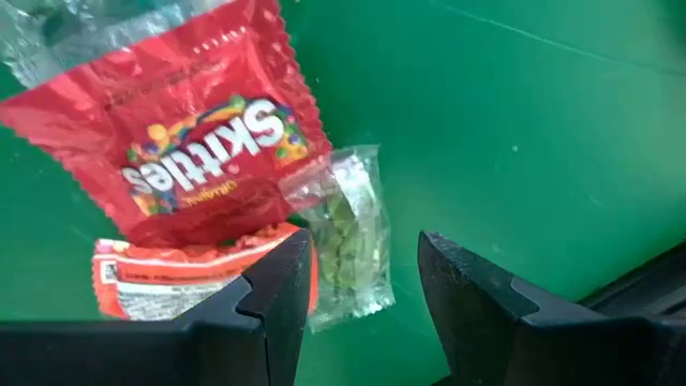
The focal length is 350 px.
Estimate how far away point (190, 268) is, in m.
0.121
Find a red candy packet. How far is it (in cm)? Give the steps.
Location: (177, 123)
Opposite edges: (81, 185), (308, 89)
Size in the image = √((308 - 81)² + (185 - 89)²) = 246 px
Actual size ≈ 8.0 cm
Depth = focal length × actual size / size in the image = 350 × 8.0 / 246 = 11.4 cm
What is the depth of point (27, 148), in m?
0.116
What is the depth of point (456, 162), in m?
0.134
